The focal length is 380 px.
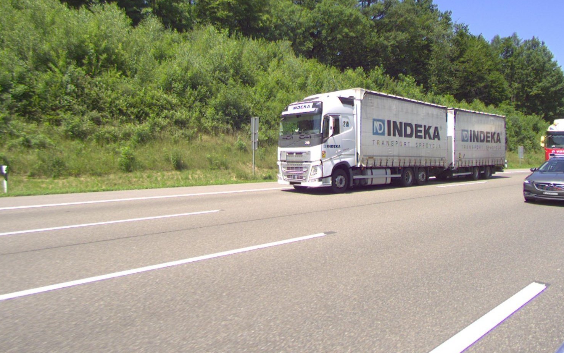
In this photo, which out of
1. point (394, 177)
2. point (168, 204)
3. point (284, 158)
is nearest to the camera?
point (168, 204)

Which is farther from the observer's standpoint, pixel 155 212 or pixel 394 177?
pixel 394 177

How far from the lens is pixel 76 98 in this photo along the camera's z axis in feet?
64.9

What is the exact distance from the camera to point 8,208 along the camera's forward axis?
10101 mm

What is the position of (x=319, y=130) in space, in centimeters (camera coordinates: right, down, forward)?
(140, -166, 1421)

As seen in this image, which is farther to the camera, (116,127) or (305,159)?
(116,127)

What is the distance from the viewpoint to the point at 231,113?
2594 cm

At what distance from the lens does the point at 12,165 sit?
1531 centimetres

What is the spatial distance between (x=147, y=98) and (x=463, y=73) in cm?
7170

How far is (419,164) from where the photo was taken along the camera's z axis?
18.3 m

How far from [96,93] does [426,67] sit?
73171 mm

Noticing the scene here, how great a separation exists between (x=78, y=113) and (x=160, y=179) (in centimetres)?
589

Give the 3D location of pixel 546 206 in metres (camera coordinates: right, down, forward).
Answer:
(7.43, 0.81, 10.91)

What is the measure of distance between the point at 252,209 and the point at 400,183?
10147mm

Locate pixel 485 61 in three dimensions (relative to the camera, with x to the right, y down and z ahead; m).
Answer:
(42.04, -22.78, 77.94)

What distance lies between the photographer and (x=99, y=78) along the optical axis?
68.8 feet

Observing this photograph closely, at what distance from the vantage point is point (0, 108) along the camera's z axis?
55.5 ft

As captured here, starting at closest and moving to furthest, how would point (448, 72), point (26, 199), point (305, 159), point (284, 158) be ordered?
point (26, 199) < point (305, 159) < point (284, 158) < point (448, 72)

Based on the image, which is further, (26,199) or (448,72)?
(448,72)

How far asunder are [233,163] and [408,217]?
48.0 feet

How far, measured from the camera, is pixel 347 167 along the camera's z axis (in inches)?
609

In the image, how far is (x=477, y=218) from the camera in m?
9.13

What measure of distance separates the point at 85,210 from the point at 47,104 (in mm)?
12106
